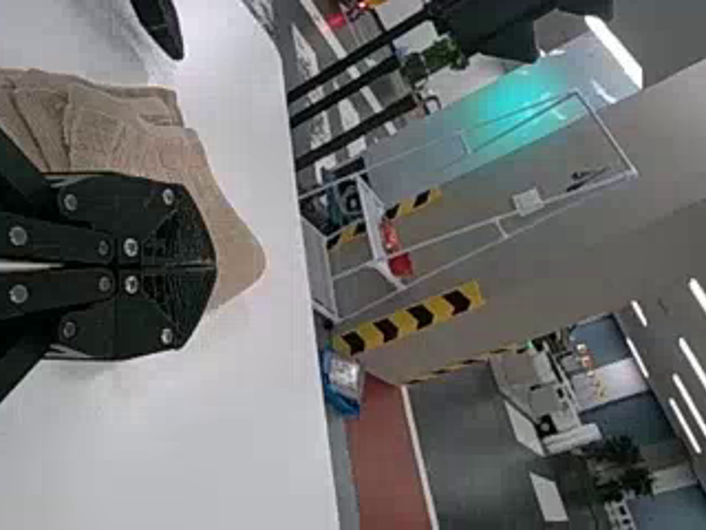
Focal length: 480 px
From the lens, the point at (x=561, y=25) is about 6.59 m away.
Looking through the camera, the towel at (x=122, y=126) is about 0.39 m away.
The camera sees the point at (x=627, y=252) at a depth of 2.10 m.
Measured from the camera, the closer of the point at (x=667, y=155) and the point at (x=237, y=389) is the point at (x=237, y=389).
